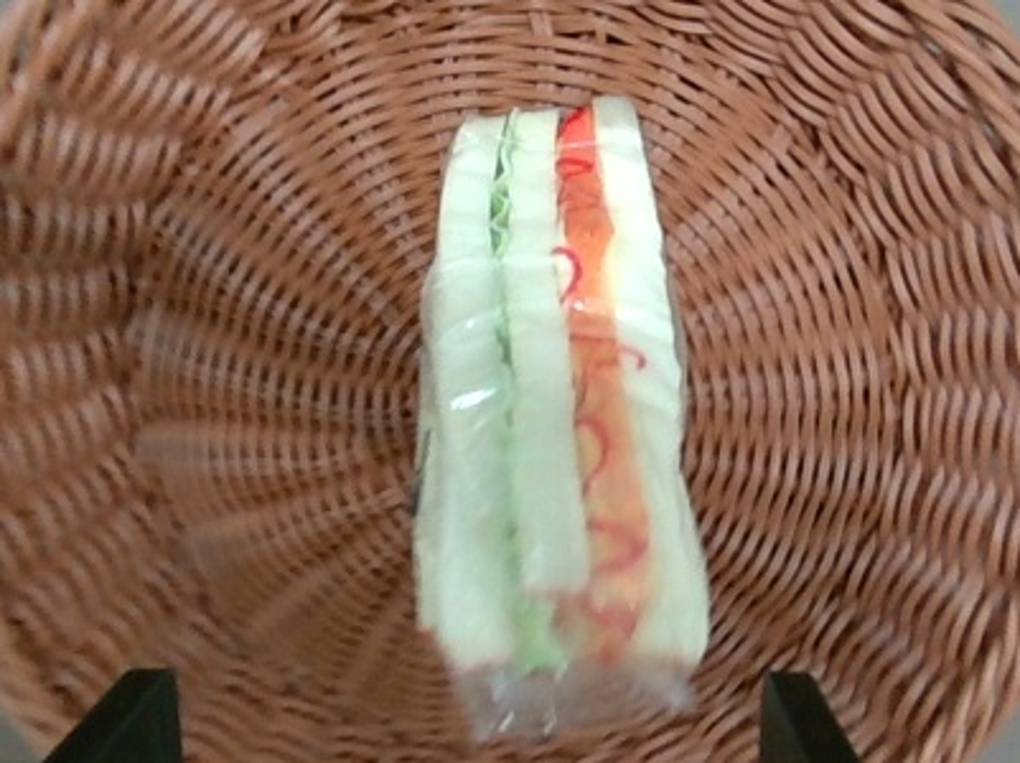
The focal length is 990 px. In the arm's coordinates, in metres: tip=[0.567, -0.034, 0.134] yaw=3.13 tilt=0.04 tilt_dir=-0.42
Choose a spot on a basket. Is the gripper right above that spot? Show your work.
Basket: pixel (169, 263)
Where the gripper would land: (479, 681)
Offset right in the image ≈ -0.098 m
Offset up in the image ≈ 0.066 m
Image right, in the arm's axes = (cos(yaw), sin(yaw)) = (cos(3.13), sin(3.13)) = (-1.000, 0.012)
Image up, in the arm's axes = (-sin(yaw), cos(yaw)) = (-0.012, -1.000)
Move = offset right × image right + offset up × image up = -0.098 × (-1.000, 0.012) + 0.066 × (-0.012, -1.000) = (0.097, -0.067) m
Goal = tip + move = (0.567, -0.034) + (0.097, -0.067) = (0.664, -0.101) m
Length of the move = √(0.097² + (-0.067)²) = 0.118 m
Lined up (within 0.02 m)? 0.118 ≥ 0.02, so no
